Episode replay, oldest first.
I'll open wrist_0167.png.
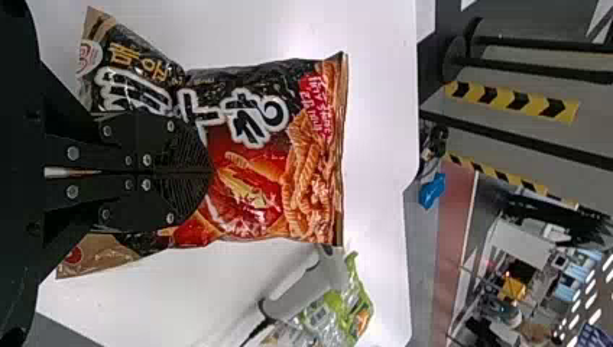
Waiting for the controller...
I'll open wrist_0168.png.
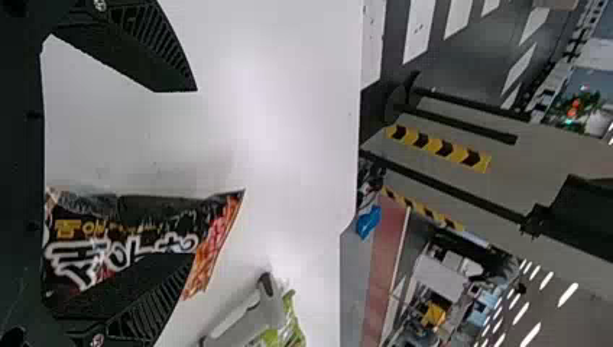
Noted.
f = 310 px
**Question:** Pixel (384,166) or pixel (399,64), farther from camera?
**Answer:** pixel (399,64)

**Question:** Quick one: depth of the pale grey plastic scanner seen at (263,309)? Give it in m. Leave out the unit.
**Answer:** 0.54

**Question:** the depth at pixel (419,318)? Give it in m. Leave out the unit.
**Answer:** 8.54

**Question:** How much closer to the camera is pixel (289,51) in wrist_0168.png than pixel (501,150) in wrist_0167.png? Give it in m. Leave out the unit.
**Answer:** 1.88

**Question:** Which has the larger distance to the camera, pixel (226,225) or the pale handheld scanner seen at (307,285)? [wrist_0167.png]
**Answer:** pale handheld scanner seen at (307,285)

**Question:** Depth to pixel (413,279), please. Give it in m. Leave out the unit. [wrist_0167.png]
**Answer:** 3.66

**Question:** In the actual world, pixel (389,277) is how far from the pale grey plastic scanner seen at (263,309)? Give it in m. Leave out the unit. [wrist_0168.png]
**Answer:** 4.85

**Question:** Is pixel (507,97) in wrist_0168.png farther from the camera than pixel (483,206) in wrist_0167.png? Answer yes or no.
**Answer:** Yes

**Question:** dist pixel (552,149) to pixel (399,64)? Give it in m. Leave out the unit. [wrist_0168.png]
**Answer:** 1.27

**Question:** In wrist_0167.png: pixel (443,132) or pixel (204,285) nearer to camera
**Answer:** pixel (204,285)

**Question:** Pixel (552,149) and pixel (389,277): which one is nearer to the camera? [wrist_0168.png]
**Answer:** pixel (552,149)

